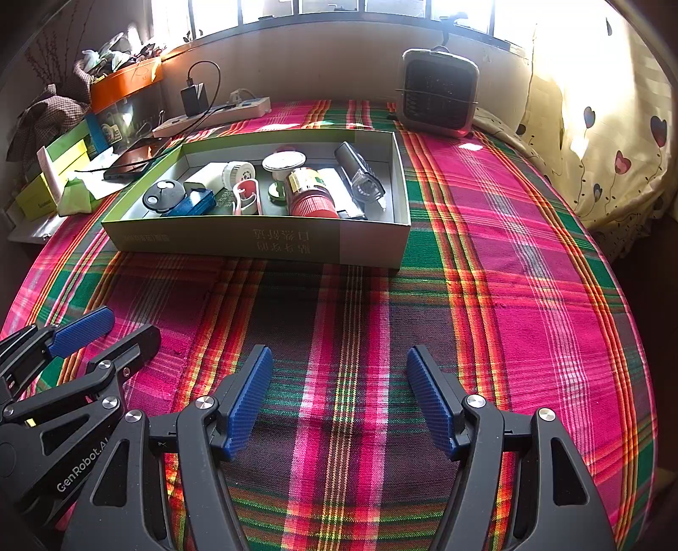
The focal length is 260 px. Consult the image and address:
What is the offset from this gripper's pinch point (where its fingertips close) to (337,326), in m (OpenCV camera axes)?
(-0.001, -0.015, 0.005)

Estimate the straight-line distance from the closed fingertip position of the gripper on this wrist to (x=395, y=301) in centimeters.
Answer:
4.3

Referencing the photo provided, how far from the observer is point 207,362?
0.395 ft

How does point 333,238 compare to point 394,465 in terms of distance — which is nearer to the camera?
point 394,465

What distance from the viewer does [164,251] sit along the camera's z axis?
16.7 cm

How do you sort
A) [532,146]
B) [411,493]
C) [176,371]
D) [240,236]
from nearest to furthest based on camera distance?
[411,493] → [176,371] → [240,236] → [532,146]

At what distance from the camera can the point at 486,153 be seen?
29.5cm

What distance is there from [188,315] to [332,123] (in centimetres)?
32.9

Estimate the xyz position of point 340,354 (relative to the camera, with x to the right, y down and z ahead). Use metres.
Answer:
(0.002, 0.034, 0.125)

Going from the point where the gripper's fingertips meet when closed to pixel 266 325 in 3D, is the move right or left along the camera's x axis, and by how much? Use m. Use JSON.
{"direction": "left", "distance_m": 0.039}

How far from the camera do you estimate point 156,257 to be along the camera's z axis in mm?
168

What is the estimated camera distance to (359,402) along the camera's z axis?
0.359 feet

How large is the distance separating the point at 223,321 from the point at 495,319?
0.516ft

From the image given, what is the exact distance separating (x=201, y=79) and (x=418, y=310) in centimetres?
71.6

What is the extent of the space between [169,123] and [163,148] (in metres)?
0.133

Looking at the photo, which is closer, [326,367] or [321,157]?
[326,367]

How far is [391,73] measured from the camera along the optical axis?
0.403 meters

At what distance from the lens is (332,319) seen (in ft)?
0.449

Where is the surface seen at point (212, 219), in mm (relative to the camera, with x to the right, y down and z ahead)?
(-74, -38, 138)

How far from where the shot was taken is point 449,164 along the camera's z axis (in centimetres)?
25.3

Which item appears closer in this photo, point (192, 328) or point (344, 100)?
point (192, 328)

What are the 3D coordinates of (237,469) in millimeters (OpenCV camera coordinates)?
(-44, 82, 88)

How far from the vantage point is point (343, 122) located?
0.339 m

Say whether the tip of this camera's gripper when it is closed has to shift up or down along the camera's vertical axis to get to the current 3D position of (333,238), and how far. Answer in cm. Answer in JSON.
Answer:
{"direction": "up", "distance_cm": 6.1}

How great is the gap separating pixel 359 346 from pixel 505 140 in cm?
46.7

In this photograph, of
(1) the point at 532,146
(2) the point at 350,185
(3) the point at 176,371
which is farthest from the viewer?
(1) the point at 532,146

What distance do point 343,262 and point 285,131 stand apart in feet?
0.537
